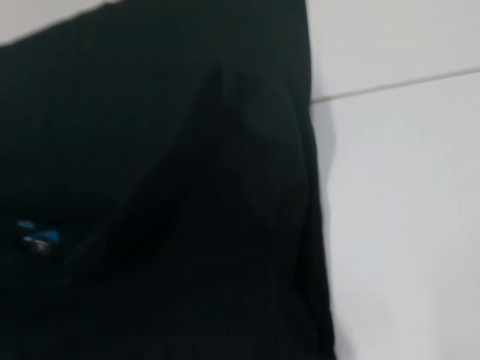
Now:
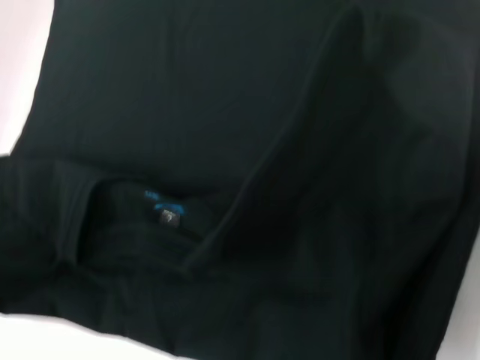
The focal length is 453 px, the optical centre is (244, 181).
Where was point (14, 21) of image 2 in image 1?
out of view
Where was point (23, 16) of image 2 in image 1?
out of view
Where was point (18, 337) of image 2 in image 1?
out of view
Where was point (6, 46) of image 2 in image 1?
out of view
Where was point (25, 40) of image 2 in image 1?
out of view
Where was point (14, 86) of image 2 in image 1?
out of view
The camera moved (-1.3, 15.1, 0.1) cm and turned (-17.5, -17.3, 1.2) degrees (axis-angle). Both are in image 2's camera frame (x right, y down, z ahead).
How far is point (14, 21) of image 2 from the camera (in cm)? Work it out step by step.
In image 1: out of view, so can't triangulate
Estimated depth ~ 67.1 cm
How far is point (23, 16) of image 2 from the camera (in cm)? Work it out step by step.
In image 1: out of view, so can't triangulate
Estimated depth ~ 65.3 cm
